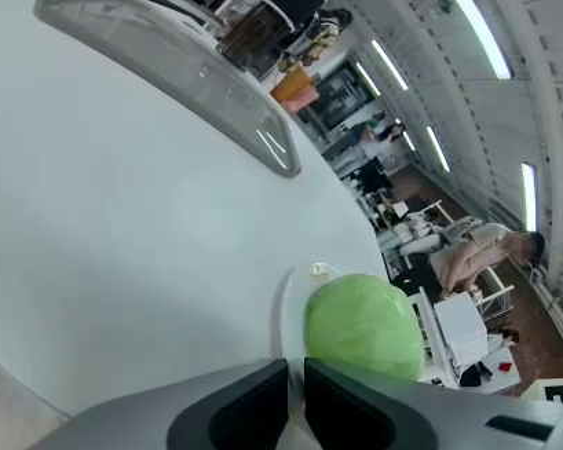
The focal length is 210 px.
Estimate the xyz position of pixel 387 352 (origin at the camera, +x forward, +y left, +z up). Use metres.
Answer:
(0.098, -0.062, -0.074)

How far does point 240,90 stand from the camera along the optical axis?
30.5cm

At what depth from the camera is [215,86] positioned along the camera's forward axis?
0.236 metres

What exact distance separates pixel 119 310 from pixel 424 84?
5.393m

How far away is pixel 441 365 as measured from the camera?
70.8 centimetres

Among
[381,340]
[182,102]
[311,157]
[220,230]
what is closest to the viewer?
[381,340]

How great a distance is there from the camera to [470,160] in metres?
3.302

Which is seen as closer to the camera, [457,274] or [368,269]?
[368,269]

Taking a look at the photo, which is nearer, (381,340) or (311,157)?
(381,340)

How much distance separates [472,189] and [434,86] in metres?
2.374

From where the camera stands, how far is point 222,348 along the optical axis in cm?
8.8

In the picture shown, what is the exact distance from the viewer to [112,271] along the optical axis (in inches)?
2.82

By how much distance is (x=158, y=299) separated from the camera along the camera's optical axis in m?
0.080

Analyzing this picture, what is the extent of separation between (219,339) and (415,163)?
22.579 ft

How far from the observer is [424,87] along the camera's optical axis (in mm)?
3478

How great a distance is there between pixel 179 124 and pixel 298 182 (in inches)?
6.74

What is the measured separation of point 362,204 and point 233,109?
12.238 ft

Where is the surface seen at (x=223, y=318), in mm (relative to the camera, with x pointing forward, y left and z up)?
(98, 30, -47)

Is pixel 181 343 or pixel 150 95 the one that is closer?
pixel 181 343

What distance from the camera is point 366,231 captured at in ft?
1.700

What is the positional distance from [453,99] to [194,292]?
174.90 inches

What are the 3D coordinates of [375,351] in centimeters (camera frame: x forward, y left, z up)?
(9.9, -5.4, -7.2)

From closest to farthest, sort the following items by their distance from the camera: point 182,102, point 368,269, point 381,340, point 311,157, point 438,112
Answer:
point 381,340 < point 182,102 < point 368,269 < point 311,157 < point 438,112
